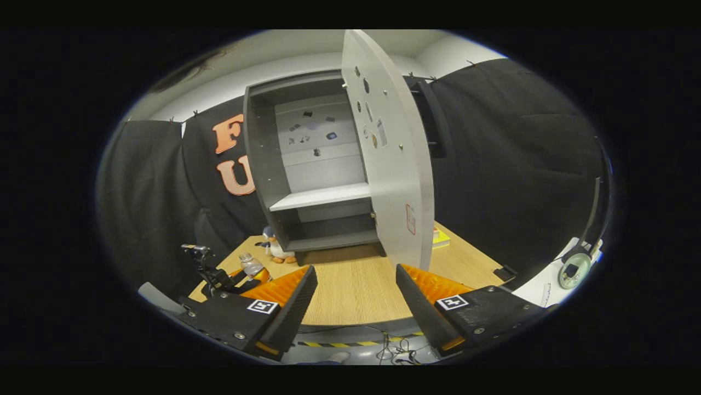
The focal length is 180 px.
Input: How far into the scene is the spot at pixel column 321, row 186, counting from the camera? (Unit: millimeters) Return JSON.
Output: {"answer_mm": 882}
Input: The spot at pixel column 407, row 174 is how far from the camera? (Unit: millimeters) Return JSON.
Output: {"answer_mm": 215}
Input: Estimate the camera's range to the spot at pixel column 229, row 246. (Unit: millimeters) Return JSON.
Output: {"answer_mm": 1158}
Input: What's the z-distance of the spot at pixel column 484, row 196 from the camera? (Unit: millimeters) Return JSON.
Output: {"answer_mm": 978}
Input: Would the spot at pixel column 449, row 128 be more than 700 mm from the camera in this shot? Return JSON.
Output: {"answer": true}
Input: Distance from camera to the spot at pixel column 239, row 202: does it exceed 700 mm? Return JSON.
Output: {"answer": true}
Input: How far off is the spot at pixel column 221, row 201 from whoever took this picture? (Unit: millimeters) Return JSON.
Output: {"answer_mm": 1084}
Input: How far is the spot at pixel column 407, row 174 from the spot at pixel column 321, row 186? (Unit: millimeters) Return JSON.
Output: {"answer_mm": 707}
